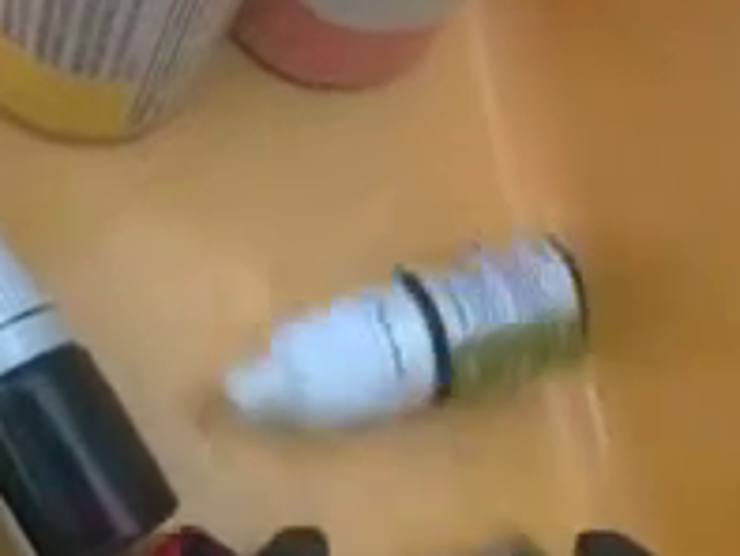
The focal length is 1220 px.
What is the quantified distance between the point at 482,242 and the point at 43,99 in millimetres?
65

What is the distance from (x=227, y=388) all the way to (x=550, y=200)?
0.057 m

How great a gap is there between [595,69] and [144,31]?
6.9cm

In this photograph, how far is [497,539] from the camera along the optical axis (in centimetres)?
16.6

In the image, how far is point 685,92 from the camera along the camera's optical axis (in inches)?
6.29

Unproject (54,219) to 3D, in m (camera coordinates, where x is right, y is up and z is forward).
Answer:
(-0.040, 0.007, 0.154)

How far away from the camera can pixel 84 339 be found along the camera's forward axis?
152 mm

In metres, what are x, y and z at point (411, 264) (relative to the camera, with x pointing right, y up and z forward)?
(0.006, 0.002, 0.171)

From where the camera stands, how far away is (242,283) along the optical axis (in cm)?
16.1

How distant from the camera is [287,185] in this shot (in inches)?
6.58

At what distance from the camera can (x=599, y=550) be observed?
0.319ft

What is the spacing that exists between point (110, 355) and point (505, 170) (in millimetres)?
64

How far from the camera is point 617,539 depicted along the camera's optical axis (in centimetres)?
9.9

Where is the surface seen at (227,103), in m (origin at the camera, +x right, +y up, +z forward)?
(-0.020, 0.023, 0.167)

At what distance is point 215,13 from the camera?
135mm

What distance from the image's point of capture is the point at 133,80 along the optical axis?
142 mm

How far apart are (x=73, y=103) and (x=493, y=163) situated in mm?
63
